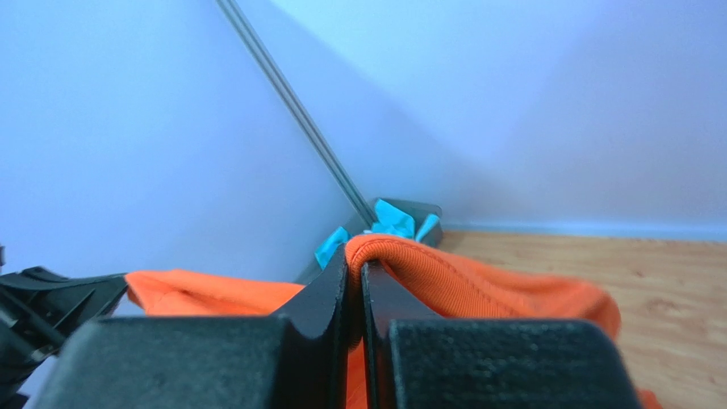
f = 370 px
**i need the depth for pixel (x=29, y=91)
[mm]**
680 mm

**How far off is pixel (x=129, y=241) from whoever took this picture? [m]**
0.782 m

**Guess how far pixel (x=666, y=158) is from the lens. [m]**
0.603 m

